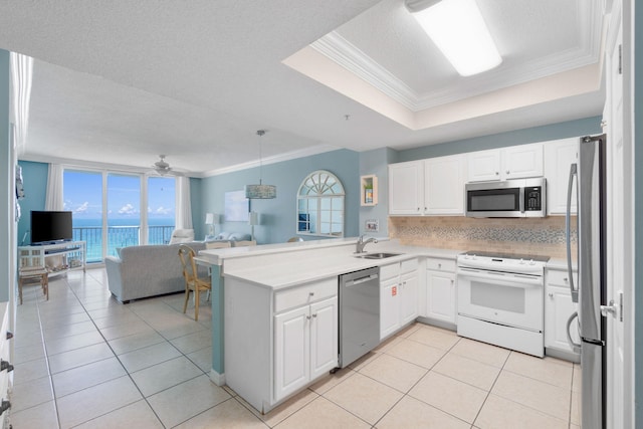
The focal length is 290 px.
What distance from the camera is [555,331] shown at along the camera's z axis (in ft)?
8.71

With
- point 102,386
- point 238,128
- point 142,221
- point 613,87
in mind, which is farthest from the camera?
point 142,221

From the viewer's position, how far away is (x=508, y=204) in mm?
3125

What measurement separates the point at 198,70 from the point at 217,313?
6.15ft

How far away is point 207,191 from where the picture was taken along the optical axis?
9.41 metres

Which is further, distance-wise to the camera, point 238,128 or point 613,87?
point 238,128

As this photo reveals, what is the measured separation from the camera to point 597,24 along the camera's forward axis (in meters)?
2.02

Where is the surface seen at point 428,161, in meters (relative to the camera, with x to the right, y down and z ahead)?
(1.41, -0.70, 3.78)

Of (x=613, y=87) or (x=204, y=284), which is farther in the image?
(x=204, y=284)

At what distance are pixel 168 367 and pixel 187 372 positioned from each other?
22 cm

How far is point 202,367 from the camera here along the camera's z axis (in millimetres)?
2584

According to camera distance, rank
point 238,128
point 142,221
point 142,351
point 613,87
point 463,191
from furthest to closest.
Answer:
point 142,221 → point 238,128 → point 463,191 → point 142,351 → point 613,87

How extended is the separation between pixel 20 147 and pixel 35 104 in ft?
8.52

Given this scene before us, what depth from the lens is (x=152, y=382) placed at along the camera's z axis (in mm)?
2340

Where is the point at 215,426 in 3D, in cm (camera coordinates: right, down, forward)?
(-69, 138, 186)

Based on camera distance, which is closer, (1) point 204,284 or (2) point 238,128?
(1) point 204,284

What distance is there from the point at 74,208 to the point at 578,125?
10279 millimetres

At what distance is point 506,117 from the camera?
302 centimetres

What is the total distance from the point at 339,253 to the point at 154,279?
10.4 feet

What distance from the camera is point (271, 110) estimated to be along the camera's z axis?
2.81 meters

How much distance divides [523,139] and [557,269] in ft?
5.25

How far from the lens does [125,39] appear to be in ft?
5.53

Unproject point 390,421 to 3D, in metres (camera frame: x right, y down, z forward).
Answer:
(0.46, 1.38, 1.90)
